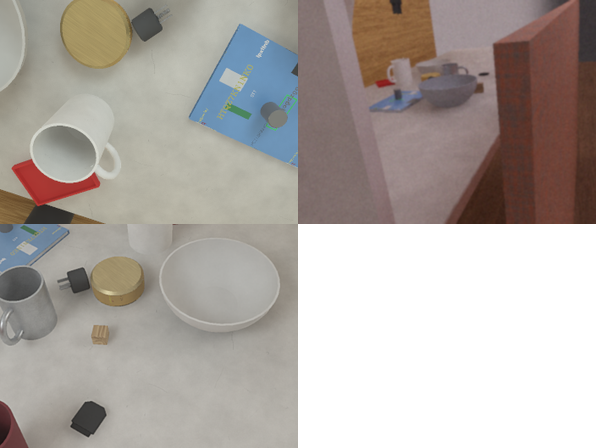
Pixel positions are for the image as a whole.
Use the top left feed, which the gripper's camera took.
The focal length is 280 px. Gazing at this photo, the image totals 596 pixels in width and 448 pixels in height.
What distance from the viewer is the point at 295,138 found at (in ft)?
1.345

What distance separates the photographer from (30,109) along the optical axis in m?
0.427

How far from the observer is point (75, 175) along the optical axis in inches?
13.62

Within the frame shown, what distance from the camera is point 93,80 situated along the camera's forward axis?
0.407 m

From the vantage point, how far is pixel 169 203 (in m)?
0.475

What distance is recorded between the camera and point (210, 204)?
0.472 m

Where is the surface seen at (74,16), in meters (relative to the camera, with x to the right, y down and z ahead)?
(-0.087, -0.110, 0.344)

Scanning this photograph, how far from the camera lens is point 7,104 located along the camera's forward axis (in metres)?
0.426

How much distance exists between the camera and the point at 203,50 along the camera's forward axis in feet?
1.257

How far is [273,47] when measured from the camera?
0.367m
